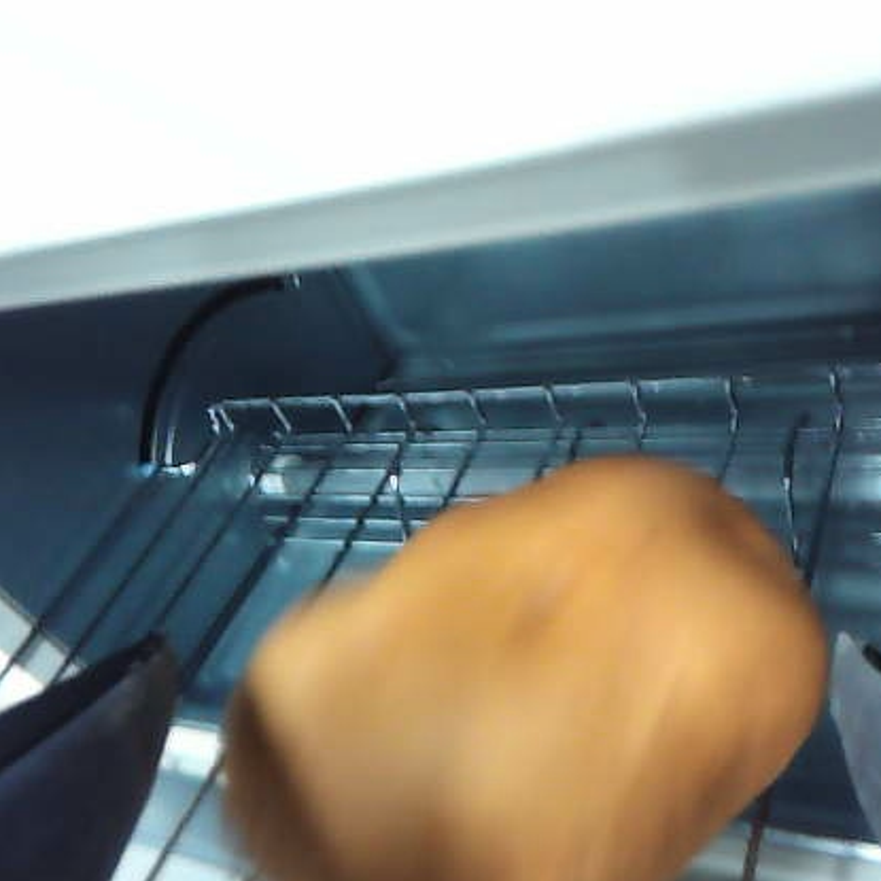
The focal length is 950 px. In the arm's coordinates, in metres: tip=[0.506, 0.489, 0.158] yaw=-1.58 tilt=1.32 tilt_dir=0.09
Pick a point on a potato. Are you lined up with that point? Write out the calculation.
Potato: pixel (529, 688)
Going straight down, the gripper lands at: (521, 658)
Offset right in the image ≈ 0.005 m
Offset up in the image ≈ -0.018 m
Image right, in the arm's axes = (cos(yaw), sin(yaw)) = (cos(-1.58), sin(-1.58)) = (-0.009, -1.000)
Image up, in the arm's axes = (-sin(yaw), cos(yaw)) = (1.000, -0.009)
Move = offset right · image right + offset up · image up = 0.005 · (-0.009, -1.000) + (-0.018) · (1.000, -0.009) = (-0.018, -0.005) m
New position = tip + move = (0.506, 0.489) + (-0.018, -0.005) = (0.488, 0.484) m
Distance to move = √((-0.018)² + (-0.005)²) = 0.019 m
Lined up (within 0.02 m)? 0.019 < 0.02, so yes
